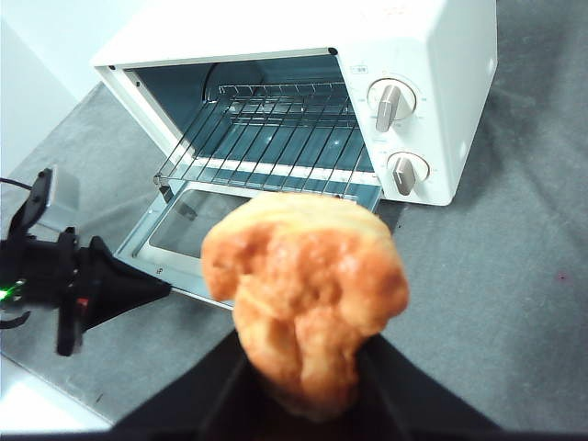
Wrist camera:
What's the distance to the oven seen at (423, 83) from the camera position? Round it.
28 cm

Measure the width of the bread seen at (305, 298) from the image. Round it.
4 cm

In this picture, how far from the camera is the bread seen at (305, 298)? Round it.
8 cm

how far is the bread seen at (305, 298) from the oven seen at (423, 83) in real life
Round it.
24 cm

